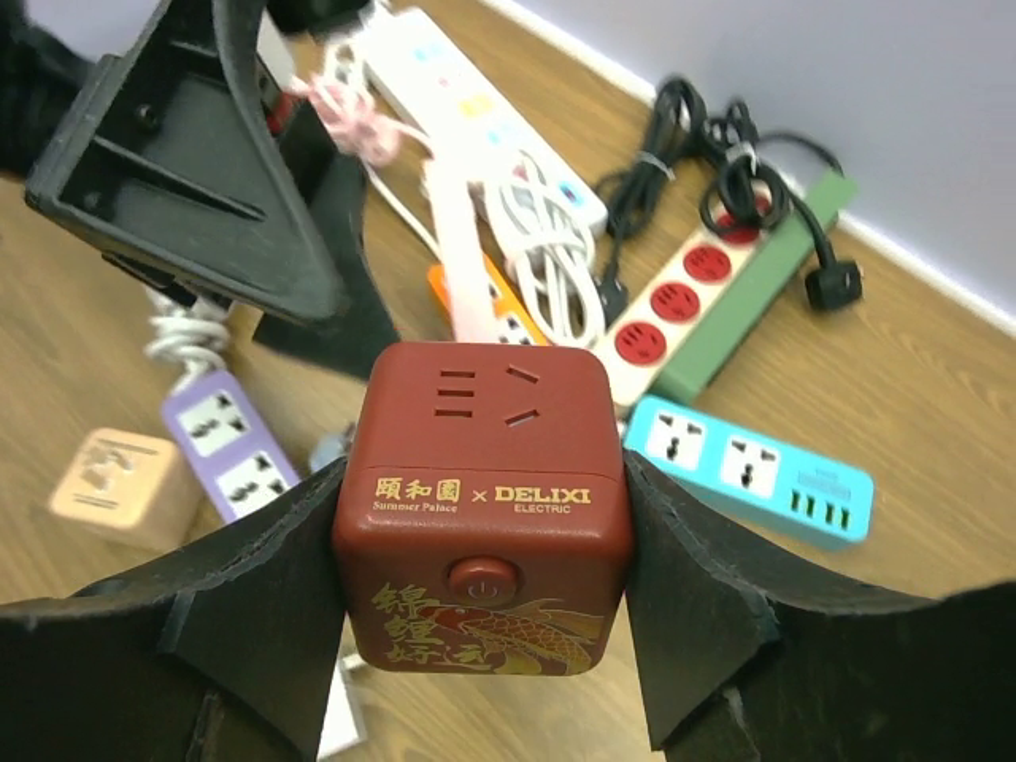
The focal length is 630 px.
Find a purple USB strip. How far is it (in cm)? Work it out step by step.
Position in the image: (242, 467)
Edges: (192, 467), (262, 423)
Apparent size = √((262 − 192)² + (467 − 423)²) = 83 px
Physical size ≈ 4.8 cm
Depth = focal length × physical size ÷ apparent size = 630 × 4.8 ÷ 83 = 36.4 cm
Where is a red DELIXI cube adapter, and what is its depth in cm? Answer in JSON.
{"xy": [481, 538], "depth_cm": 11.0}
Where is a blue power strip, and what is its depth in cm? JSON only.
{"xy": [746, 475], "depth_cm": 39.7}
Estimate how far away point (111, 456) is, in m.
0.366
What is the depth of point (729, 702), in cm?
7.0
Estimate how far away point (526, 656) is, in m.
0.137
